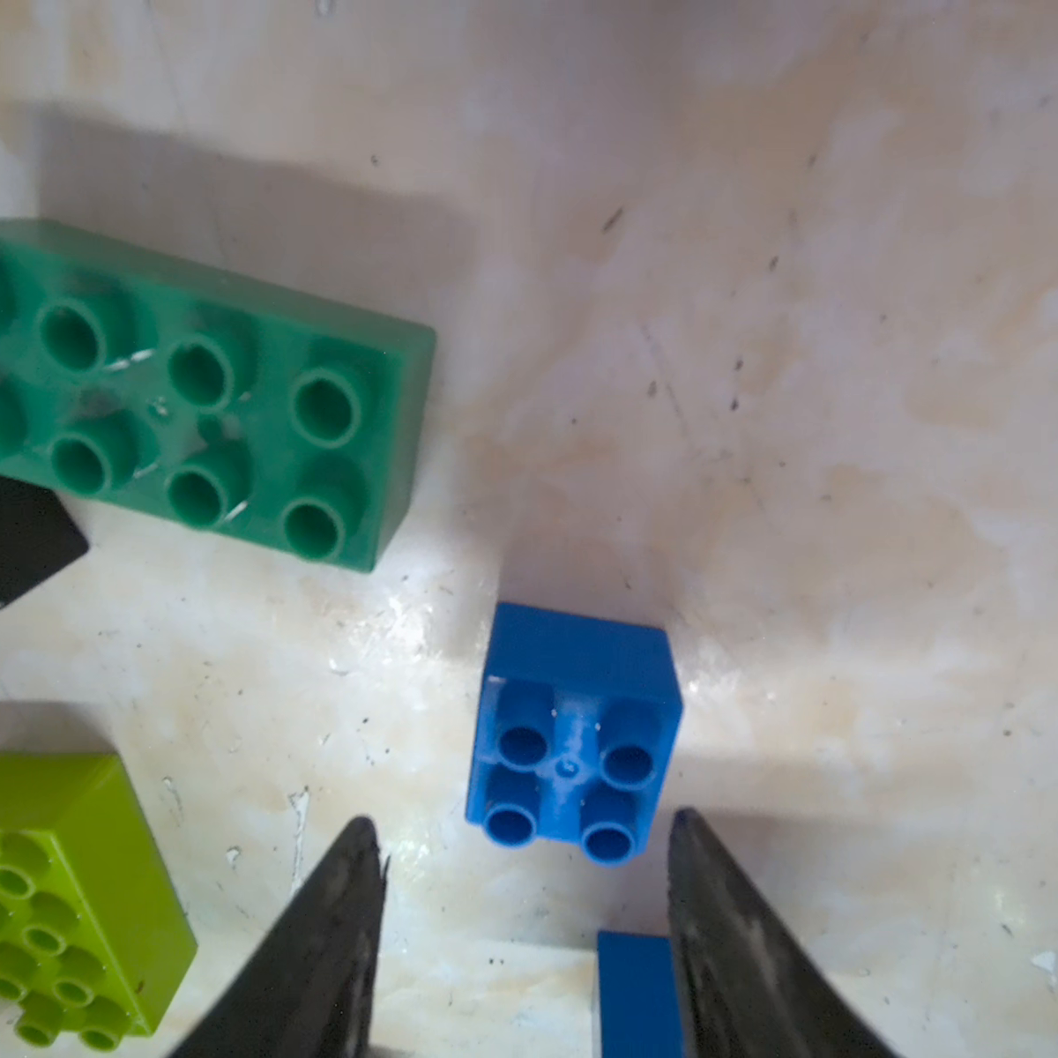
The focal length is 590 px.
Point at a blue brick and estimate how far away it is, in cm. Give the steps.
Pixel: (578, 718)
Endpoints: (478, 720), (670, 753)
Size in pixels = √((670 − 478)² + (753 − 720)²) = 195 px
Physical size ≈ 3.0 cm
Distance from the camera = focal length × physical size / size in pixels = 590 × 3.0 / 195 = 9.1 cm
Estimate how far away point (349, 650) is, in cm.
11.7
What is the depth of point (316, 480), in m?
0.082
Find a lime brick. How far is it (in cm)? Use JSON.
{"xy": [38, 839], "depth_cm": 11.7}
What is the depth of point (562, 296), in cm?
8.9
